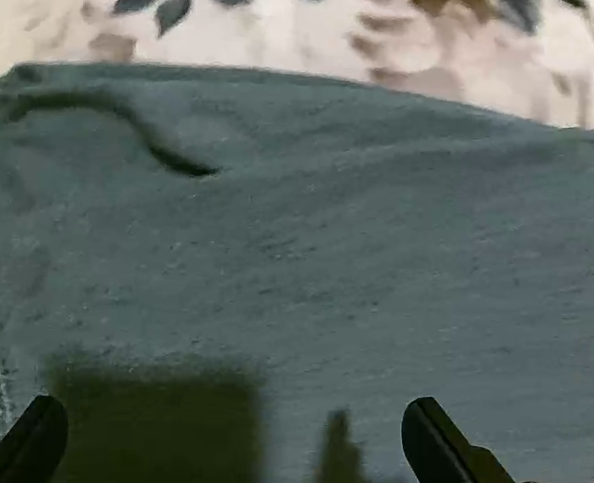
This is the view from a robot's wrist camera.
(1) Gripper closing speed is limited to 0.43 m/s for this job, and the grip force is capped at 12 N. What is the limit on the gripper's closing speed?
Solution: The closing speed is limited to 0.43 m/s.
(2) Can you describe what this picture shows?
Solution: A close view of a grey-green piece of fabric lying on a floral-patterned surface, with dark gripper tips and shadows along the bottom.
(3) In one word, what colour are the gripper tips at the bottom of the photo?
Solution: Black
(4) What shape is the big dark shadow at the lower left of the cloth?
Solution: It is roughly rectangular with blurry edges.
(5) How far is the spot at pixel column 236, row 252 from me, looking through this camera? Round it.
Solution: 18 cm
